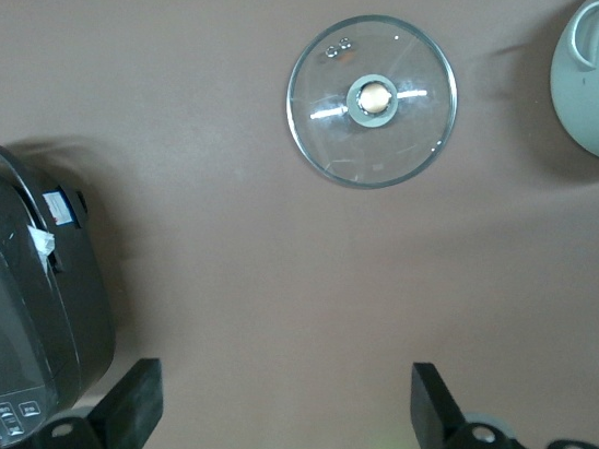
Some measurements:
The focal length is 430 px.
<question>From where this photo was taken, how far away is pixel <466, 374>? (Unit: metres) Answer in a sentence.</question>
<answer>From the viewpoint of this photo, pixel <466, 374> is 0.657 metres away.</answer>
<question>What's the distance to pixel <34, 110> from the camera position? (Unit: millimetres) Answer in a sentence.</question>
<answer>From the viewpoint of this photo, pixel <34, 110> is 637 millimetres away.</answer>
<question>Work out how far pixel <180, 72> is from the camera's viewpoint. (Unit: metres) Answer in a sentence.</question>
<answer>The distance between the lens and pixel <180, 72> is 0.617 metres.</answer>
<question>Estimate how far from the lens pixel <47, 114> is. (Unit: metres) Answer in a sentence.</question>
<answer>The depth of pixel <47, 114> is 0.637 metres.</answer>
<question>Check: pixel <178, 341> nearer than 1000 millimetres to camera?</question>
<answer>yes</answer>
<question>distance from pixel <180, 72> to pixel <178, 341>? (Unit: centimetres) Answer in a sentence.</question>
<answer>Measured in 3D, the distance from pixel <180, 72> to pixel <178, 341> is 41.2 centimetres.</answer>
